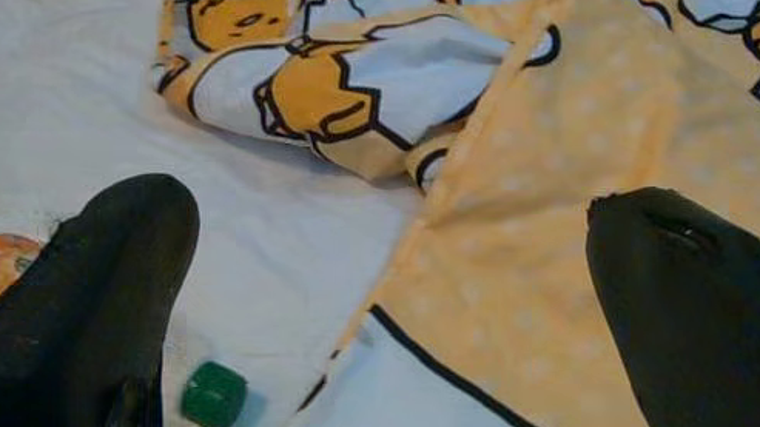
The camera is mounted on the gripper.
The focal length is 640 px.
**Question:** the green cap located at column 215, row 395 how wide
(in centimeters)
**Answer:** 2.9 centimeters.

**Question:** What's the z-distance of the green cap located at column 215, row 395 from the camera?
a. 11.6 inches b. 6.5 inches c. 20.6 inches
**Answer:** a

